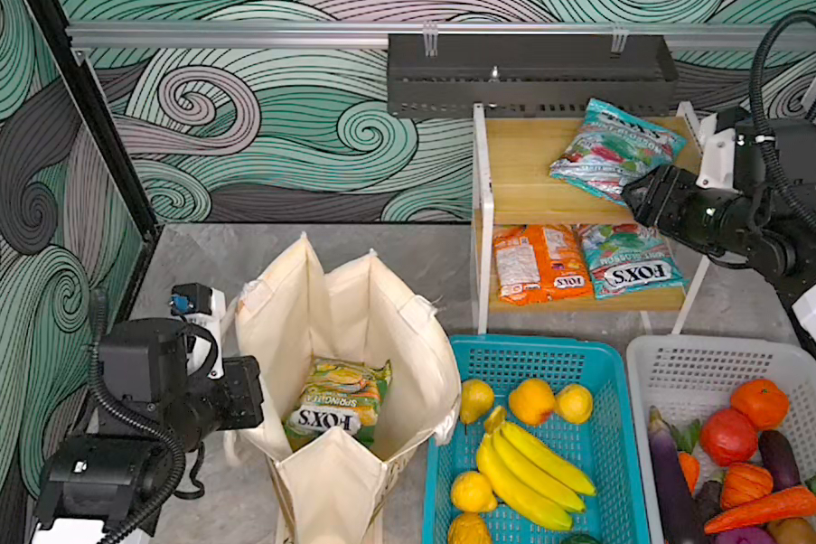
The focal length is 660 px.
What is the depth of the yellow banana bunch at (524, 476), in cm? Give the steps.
Edge pixels: (502, 502), (547, 450)
True size: about 9.4 cm
Size in pixels = sqrt((547 - 502)^2 + (502 - 450)^2) = 69 px
Depth = focal length * true size / size in pixels = 660 * 9.4 / 69 = 89.9 cm
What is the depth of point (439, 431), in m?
0.694
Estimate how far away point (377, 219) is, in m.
1.270
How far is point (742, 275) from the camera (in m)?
1.173
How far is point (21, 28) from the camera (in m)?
0.909
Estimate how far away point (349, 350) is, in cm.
98.0
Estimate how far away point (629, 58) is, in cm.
96.9
